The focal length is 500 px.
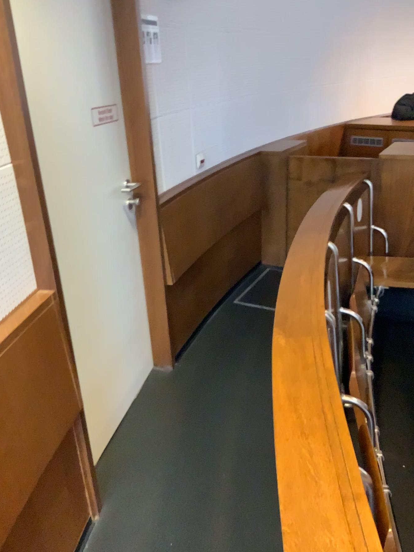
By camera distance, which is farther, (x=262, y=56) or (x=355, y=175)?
(x=262, y=56)

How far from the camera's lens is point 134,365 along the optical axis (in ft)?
7.92

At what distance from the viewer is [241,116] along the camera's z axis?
133 inches

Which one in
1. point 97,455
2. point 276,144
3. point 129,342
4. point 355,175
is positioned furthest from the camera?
point 276,144

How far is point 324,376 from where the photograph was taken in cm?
117

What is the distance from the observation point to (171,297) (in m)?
2.62

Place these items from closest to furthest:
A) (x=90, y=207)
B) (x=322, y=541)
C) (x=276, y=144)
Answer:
1. (x=322, y=541)
2. (x=90, y=207)
3. (x=276, y=144)

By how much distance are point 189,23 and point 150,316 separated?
60.9 inches

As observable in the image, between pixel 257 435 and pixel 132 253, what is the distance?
98cm

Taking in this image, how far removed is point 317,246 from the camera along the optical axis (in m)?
1.94

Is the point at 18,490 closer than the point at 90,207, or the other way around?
the point at 18,490

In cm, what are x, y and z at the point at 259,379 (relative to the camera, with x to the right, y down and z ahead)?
(26, 52, 251)

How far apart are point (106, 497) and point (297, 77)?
3460 millimetres

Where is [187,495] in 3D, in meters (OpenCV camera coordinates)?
(-0.07, 0.81, 1.85)

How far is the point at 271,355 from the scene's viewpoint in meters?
1.31

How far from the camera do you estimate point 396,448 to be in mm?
2327

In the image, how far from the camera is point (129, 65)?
200cm

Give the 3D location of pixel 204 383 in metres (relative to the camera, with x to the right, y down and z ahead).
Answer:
(-0.01, 0.53, 2.49)

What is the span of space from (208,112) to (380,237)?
4.42ft

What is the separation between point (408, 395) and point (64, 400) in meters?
1.92

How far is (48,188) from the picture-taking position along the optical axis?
1.62 meters

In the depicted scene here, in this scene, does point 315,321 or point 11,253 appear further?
point 315,321

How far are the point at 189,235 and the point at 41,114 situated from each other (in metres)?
1.30
